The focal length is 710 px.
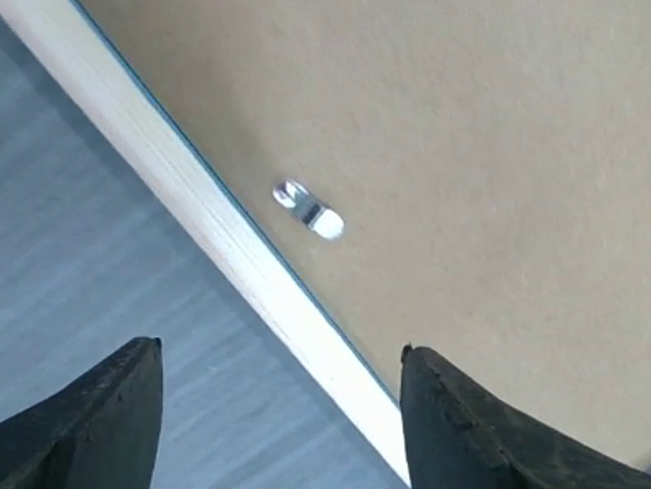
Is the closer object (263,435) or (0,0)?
(0,0)

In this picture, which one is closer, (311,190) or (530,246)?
(311,190)

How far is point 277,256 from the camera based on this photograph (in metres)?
0.216

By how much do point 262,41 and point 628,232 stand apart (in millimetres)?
138

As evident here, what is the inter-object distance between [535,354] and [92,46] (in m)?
0.178

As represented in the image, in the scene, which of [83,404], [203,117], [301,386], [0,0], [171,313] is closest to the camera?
[83,404]

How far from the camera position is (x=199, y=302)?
0.221 meters

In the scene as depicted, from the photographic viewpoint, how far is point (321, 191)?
211 millimetres

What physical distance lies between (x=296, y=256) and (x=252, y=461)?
8.3 centimetres

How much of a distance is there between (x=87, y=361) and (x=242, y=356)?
0.049 metres

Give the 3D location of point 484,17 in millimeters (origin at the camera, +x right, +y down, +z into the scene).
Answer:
(43, -63, 200)

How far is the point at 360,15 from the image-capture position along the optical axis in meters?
0.193

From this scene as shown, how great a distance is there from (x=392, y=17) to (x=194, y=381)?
128 mm

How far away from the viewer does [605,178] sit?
0.756 feet

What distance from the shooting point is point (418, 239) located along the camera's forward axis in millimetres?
225

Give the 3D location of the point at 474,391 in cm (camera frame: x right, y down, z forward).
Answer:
(2.3, 2.3, 11.1)

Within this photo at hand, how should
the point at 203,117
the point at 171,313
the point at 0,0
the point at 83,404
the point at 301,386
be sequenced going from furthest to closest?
the point at 301,386, the point at 171,313, the point at 203,117, the point at 0,0, the point at 83,404

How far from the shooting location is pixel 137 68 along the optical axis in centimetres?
18.6

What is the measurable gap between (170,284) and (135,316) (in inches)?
0.60

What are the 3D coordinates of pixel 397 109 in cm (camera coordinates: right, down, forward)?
(2.0, -3.8, 20.5)

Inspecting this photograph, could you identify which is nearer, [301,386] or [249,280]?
[249,280]

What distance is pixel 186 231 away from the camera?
0.692 ft

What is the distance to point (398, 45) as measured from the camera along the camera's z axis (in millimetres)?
198
